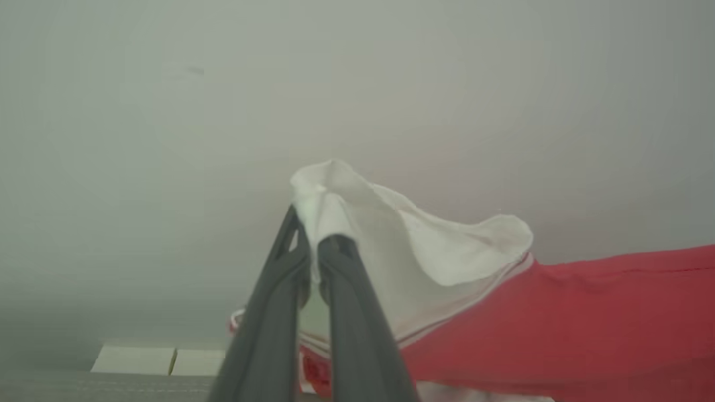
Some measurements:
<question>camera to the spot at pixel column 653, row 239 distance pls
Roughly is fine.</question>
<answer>15in</answer>
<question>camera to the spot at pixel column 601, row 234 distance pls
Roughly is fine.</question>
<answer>15in</answer>
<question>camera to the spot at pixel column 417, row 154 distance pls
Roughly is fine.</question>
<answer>12in</answer>
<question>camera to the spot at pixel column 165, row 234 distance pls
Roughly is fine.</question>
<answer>13in</answer>
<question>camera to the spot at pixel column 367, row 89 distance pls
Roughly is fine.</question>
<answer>10in</answer>
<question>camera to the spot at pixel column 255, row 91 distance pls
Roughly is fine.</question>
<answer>10in</answer>
